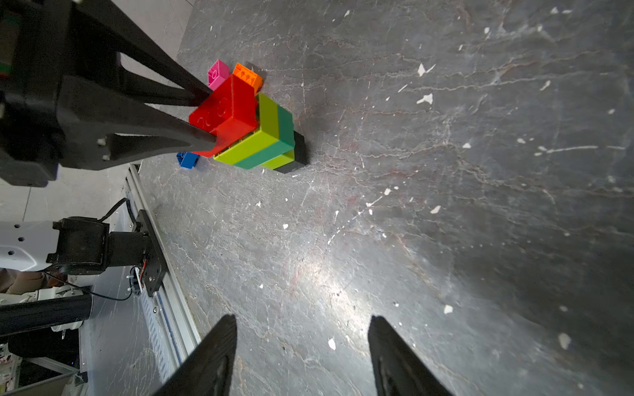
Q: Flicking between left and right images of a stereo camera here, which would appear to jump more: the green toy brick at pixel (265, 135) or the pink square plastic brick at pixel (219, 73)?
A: The green toy brick.
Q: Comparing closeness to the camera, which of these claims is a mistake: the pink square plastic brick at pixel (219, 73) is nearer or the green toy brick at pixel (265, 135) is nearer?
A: The pink square plastic brick is nearer.
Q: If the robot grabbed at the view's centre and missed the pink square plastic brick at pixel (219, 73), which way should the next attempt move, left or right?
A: Left.
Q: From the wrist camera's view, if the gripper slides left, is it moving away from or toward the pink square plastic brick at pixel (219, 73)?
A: Toward.
